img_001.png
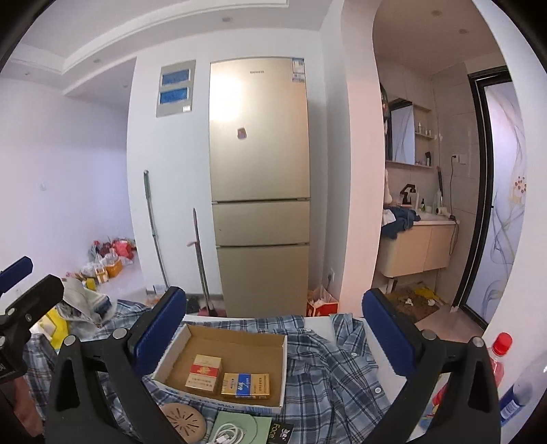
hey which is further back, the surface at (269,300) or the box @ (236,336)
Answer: the surface at (269,300)
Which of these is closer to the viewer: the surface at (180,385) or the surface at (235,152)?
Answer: the surface at (180,385)
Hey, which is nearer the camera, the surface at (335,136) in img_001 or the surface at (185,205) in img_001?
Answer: the surface at (335,136) in img_001
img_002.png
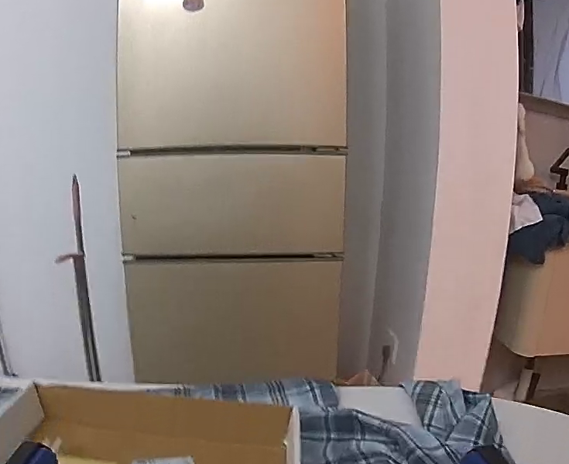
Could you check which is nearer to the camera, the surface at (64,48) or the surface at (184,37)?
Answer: the surface at (184,37)
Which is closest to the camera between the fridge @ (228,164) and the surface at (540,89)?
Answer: the fridge @ (228,164)
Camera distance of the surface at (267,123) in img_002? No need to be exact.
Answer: roughly 41 in
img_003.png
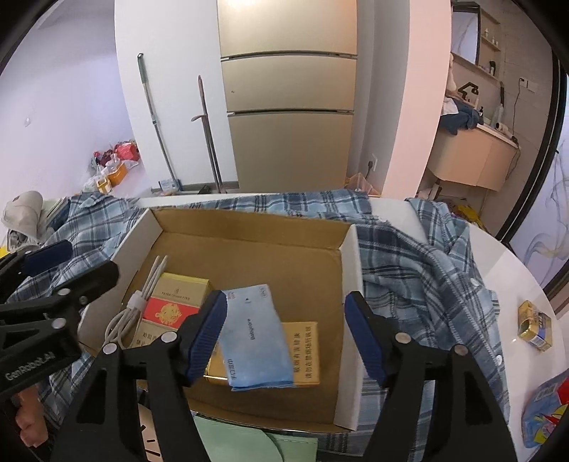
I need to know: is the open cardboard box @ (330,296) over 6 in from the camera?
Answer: yes
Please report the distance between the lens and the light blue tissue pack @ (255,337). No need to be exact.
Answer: roughly 5 in
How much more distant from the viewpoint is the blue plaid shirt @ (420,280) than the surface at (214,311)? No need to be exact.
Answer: roughly 3 in
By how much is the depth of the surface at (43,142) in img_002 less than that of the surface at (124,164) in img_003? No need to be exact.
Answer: 21 in
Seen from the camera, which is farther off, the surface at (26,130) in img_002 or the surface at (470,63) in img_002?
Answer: the surface at (26,130) in img_002
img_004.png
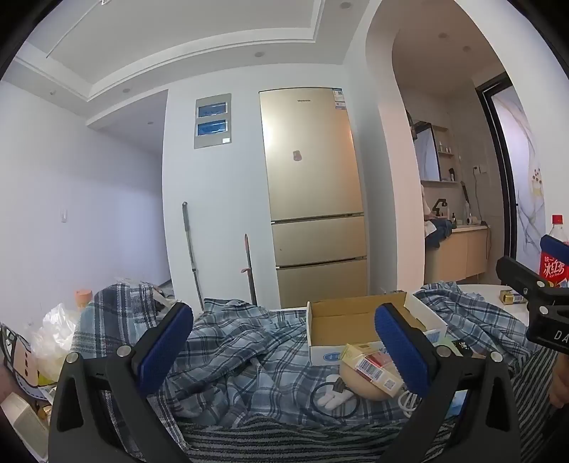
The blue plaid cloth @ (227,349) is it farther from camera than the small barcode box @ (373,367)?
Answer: yes
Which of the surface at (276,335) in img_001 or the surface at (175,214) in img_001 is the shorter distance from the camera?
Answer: the surface at (276,335) in img_001
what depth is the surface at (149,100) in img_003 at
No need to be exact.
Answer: roughly 42 in
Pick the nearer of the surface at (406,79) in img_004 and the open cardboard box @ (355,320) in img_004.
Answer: the open cardboard box @ (355,320) in img_004
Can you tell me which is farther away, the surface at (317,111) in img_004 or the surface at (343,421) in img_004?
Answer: the surface at (317,111) in img_004
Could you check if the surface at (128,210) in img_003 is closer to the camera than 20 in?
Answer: yes
